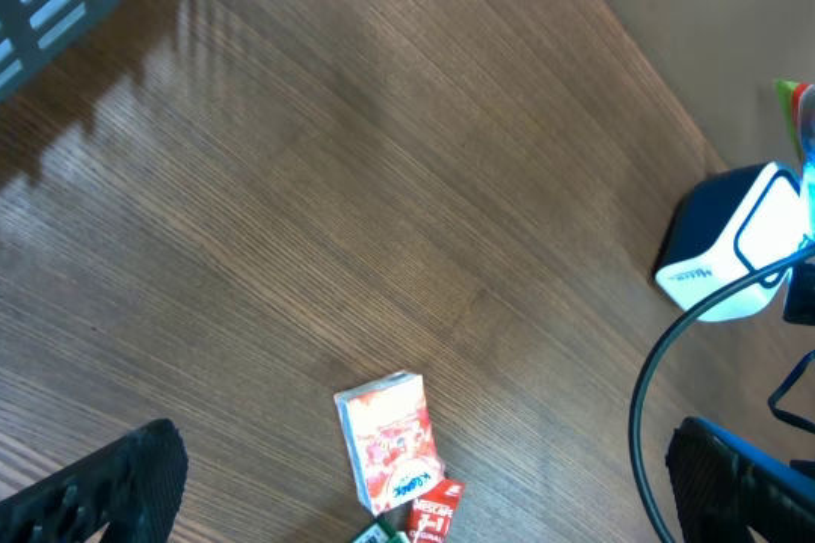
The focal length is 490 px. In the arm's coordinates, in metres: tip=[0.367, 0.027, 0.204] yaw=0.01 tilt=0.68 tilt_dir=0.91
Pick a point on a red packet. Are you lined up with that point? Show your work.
Red packet: at (436, 504)
Spot straight below the gripper: (261, 347)
Gap right in the image: about 0.117 m
Gap up in the image: about -0.109 m
Image right, in the arm's axes = (cos(yaw), sin(yaw)) = (cos(0.01), sin(0.01)) = (1.000, 0.010)
Image up, in the arm's axes = (-sin(yaw), cos(yaw)) = (-0.010, 1.000)
Move = gap right * image right + gap up * image up = 0.117 * (1.000, 0.010) + (-0.109) * (-0.010, 1.000) = (0.118, -0.108) m
Target = tip + move = (0.367, 0.027) + (0.118, -0.108) = (0.485, -0.081) m
Distance to move = sqrt(0.118^2 + (-0.108)^2) = 0.160 m
Lined up (within 0.02 m)? 0.160 >= 0.02, so no
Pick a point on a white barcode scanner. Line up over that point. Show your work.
White barcode scanner: at (738, 227)
Spot straight below the gripper: (261, 347)
Gap right in the image: about 0.351 m
Gap up in the image: about 0.091 m
Image right, in the arm's axes = (cos(yaw), sin(yaw)) = (cos(0.01), sin(0.01)) = (1.000, 0.010)
Image up, in the arm's axes = (-sin(yaw), cos(yaw)) = (-0.010, 1.000)
Move = gap right * image right + gap up * image up = 0.351 * (1.000, 0.010) + 0.091 * (-0.010, 1.000) = (0.350, 0.095) m
Target = tip + move = (0.367, 0.027) + (0.350, 0.095) = (0.717, 0.122) m
Distance to move = sqrt(0.350^2 + 0.095^2) = 0.363 m
Lined up before moving (within 0.02 m)? 0.363 >= 0.02, so no
